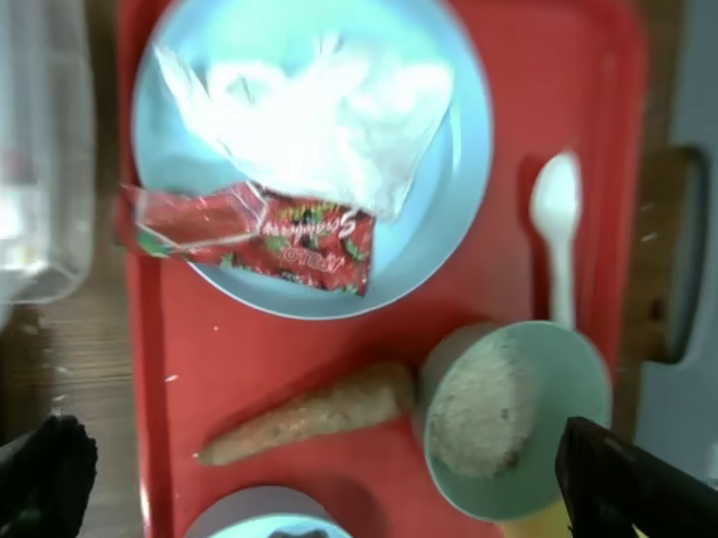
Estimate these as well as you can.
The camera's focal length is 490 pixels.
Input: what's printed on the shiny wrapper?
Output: It has a pattern of red and green shapes with pale lettering.
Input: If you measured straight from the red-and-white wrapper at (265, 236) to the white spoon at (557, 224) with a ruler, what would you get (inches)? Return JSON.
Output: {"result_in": 7.1}
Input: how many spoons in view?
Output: Just one.
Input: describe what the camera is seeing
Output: A red tray seen from above holds a blue plate with a wrapper and crumpled white material, plus a carrot-like item, a white spoon and cups, with dark gripper fingers at the lower edges.
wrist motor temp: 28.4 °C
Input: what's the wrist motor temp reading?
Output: The wrist motor is reading 28.4 °C.
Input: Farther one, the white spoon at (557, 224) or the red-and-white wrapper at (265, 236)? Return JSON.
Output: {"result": "white spoon"}
